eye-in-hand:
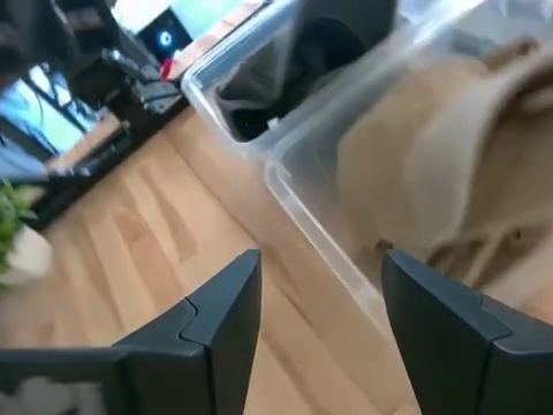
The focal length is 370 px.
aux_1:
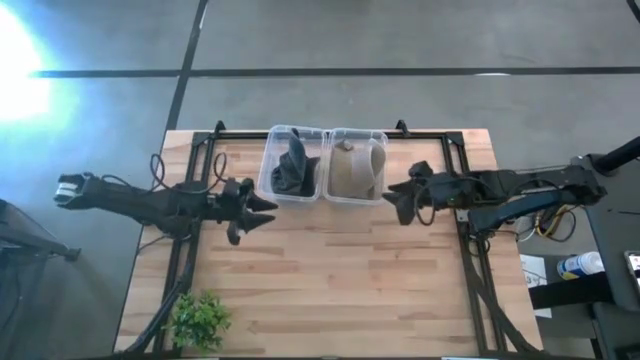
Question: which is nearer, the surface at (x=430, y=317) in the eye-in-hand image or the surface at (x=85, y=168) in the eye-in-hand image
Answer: The surface at (x=430, y=317) in the eye-in-hand image is the nearer one.

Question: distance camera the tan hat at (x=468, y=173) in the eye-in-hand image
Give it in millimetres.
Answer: 183 millimetres or so.

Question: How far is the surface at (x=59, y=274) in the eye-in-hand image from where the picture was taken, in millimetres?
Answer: The surface at (x=59, y=274) in the eye-in-hand image sits about 576 millimetres away.

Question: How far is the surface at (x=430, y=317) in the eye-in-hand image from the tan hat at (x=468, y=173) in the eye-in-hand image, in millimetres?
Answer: I get 129 millimetres.

